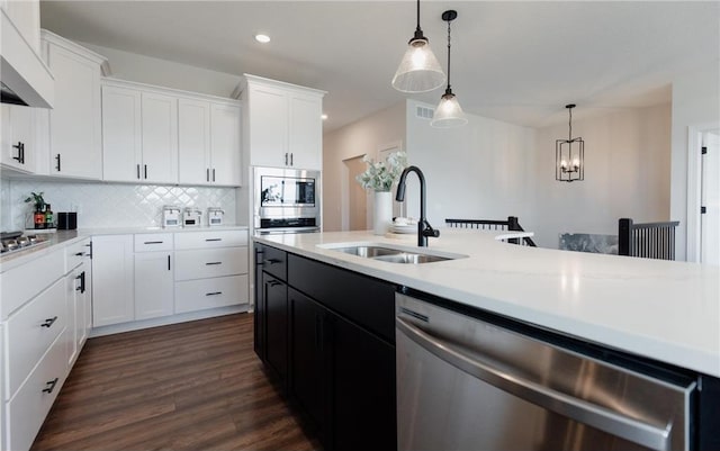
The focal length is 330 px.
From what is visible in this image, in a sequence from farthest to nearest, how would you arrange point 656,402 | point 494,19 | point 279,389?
point 494,19
point 279,389
point 656,402

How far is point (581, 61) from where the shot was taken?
3.57 meters

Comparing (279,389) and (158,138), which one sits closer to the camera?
(279,389)

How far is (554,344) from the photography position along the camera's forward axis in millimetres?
596

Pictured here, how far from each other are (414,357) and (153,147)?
347 cm

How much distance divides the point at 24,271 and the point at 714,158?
6.13m

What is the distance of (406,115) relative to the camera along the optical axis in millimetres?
4719

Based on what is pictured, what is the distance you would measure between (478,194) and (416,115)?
1.86 meters

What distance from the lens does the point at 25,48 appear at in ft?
4.46

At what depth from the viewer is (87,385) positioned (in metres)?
2.04

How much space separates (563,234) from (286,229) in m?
5.32

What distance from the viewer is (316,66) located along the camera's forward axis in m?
3.69

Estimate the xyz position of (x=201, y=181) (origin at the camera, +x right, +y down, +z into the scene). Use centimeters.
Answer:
(-171, -47, 355)

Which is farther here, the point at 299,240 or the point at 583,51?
the point at 583,51

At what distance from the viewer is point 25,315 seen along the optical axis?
4.41 feet

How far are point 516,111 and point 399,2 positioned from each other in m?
3.68

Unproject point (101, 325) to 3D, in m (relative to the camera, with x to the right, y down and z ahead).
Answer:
(-2.24, 0.87, 2.85)

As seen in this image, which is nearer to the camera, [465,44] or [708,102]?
[465,44]

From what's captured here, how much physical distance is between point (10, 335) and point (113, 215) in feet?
8.33

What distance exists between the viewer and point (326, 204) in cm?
684

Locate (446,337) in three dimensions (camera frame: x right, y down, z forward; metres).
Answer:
(0.21, 0.28, 0.81)

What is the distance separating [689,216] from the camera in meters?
3.91

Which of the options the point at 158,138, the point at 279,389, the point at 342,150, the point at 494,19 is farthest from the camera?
the point at 342,150
